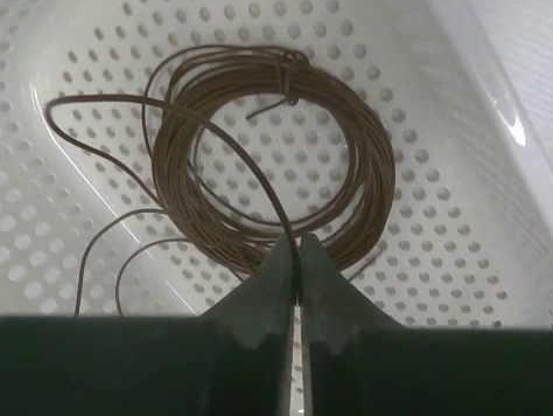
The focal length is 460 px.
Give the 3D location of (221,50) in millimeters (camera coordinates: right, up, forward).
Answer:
(-27, 77, 220)

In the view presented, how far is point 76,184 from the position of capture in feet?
0.897

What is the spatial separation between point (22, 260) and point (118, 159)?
72mm

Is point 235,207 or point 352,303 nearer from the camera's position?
point 352,303

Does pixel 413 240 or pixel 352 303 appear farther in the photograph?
pixel 413 240

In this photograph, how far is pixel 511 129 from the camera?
0.426 feet

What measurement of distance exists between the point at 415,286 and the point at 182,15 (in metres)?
0.191

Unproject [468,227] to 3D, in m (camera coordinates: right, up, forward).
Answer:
(0.101, -0.010, 0.234)

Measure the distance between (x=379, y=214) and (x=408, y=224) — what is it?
1.9 centimetres

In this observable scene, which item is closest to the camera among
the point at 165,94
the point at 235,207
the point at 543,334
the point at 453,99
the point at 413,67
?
the point at 543,334

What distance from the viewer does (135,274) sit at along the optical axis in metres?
0.289

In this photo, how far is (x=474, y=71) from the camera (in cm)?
12.6

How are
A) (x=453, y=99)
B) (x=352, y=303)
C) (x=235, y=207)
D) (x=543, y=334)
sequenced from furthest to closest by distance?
1. (x=235, y=207)
2. (x=453, y=99)
3. (x=352, y=303)
4. (x=543, y=334)

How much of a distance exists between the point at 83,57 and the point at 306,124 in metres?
0.124

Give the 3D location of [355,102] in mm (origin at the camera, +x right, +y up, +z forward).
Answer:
(37, 50, 211)

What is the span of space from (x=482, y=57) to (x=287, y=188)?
0.453 feet

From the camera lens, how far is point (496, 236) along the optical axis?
23.1cm

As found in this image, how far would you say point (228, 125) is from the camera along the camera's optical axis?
0.240 meters

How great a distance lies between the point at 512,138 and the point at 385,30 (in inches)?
3.65

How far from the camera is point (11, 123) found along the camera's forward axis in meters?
0.252

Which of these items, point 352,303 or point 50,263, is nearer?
point 352,303

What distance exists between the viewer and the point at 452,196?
0.228m

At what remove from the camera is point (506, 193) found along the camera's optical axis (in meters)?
0.178
